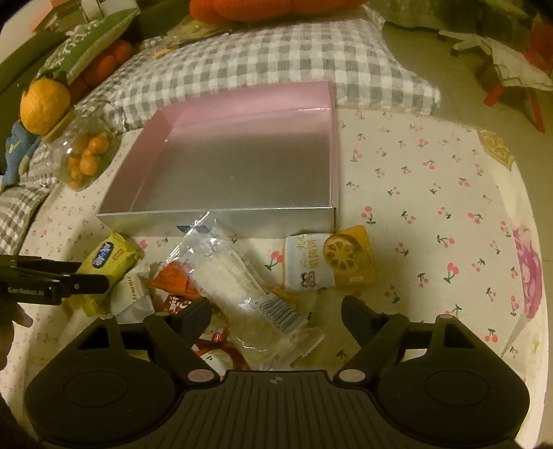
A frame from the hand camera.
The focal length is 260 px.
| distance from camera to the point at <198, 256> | 186 mm |
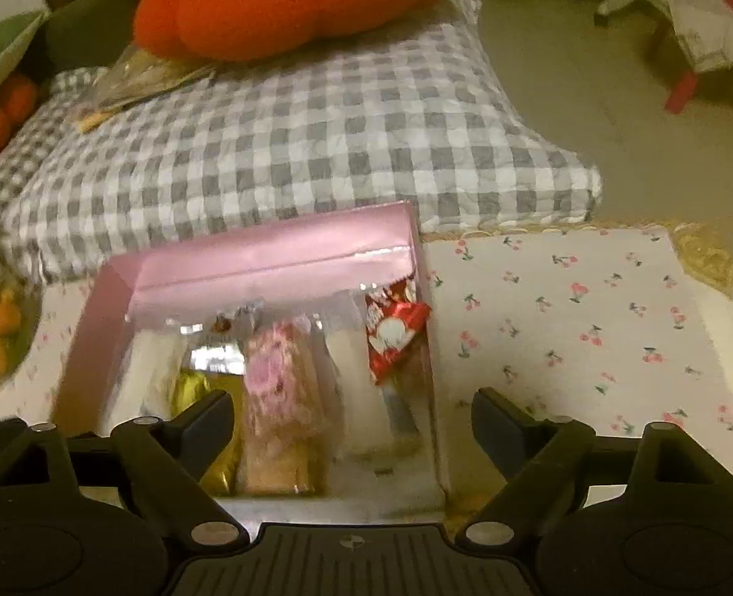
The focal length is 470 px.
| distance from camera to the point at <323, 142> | 348 mm |
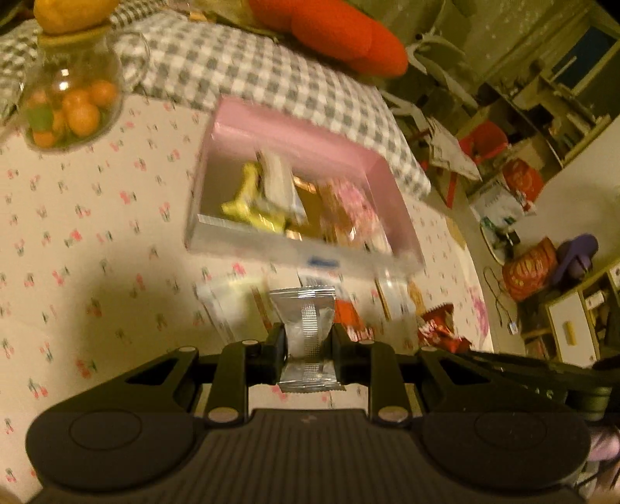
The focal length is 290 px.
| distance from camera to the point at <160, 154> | 269 mm |
